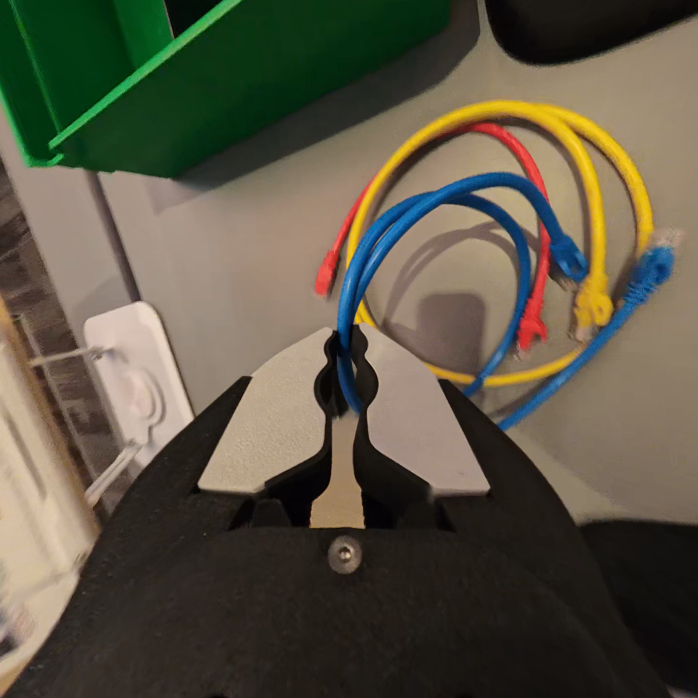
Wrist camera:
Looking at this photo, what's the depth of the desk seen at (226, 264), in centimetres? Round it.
About 29 centimetres
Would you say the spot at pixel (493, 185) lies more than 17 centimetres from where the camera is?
No
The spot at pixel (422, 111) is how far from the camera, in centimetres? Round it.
About 19 centimetres
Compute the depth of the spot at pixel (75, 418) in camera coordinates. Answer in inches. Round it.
About 82 inches
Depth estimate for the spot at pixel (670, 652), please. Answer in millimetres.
About 201 millimetres
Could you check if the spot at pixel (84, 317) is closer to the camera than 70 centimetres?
Yes
